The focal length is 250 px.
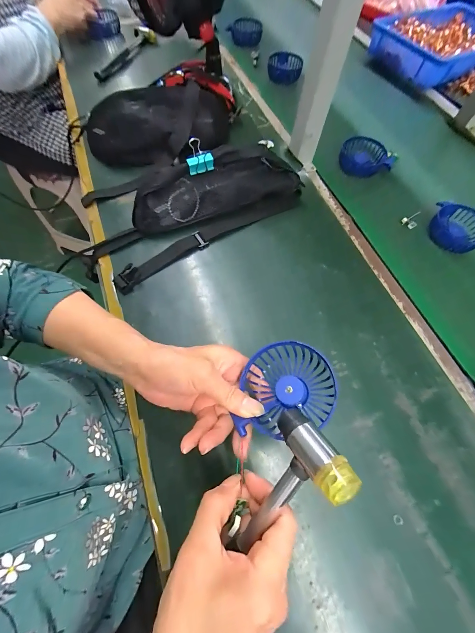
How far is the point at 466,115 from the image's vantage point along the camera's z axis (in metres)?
0.567

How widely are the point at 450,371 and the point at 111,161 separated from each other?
0.684m

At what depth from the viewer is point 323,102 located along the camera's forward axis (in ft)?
1.338

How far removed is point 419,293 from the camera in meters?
0.511

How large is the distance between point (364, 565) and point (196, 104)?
0.739 m

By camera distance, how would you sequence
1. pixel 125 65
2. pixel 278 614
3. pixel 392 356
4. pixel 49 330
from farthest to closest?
1. pixel 125 65
2. pixel 392 356
3. pixel 49 330
4. pixel 278 614

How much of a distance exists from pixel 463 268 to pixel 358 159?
0.963 ft

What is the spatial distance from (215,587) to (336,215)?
50.4 centimetres

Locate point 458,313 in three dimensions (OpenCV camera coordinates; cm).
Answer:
(42.4, -0.5, 48.6)

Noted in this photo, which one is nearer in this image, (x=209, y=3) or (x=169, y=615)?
(x=169, y=615)

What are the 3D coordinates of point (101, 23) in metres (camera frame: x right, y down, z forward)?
(-0.352, -0.756, 0.655)

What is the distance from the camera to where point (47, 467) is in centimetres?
21.3

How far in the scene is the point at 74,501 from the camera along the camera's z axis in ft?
0.726

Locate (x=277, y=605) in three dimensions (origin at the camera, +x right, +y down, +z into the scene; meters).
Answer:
(0.023, 0.165, 0.145)

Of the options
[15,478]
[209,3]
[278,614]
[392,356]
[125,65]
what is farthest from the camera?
[125,65]

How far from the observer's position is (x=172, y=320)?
375 millimetres

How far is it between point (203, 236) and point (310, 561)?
451 mm

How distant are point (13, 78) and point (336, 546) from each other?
1054 mm

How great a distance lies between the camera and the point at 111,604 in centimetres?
28.8

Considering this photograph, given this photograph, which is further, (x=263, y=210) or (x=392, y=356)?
(x=263, y=210)

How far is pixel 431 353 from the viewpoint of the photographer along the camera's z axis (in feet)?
1.185

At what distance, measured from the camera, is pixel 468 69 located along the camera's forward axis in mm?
655

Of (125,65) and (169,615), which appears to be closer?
(169,615)
